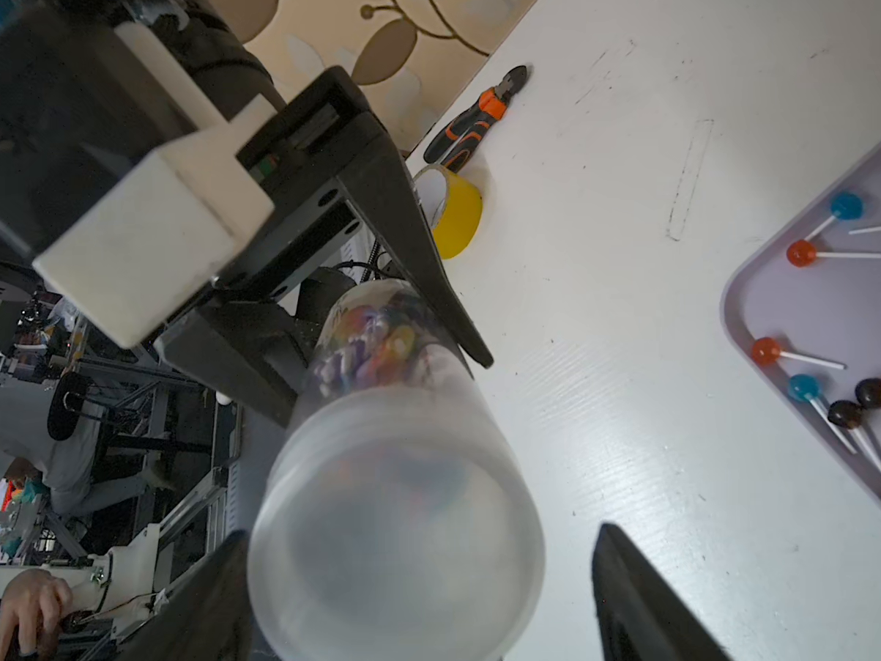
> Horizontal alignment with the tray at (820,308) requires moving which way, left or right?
right
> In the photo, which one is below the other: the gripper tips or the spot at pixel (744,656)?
the spot at pixel (744,656)
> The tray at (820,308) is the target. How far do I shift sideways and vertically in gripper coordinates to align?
22.7 centimeters to the right, 4.9 centimeters down
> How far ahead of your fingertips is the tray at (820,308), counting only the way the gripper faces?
approximately 17.9 centimeters
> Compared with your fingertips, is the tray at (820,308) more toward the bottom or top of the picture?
top
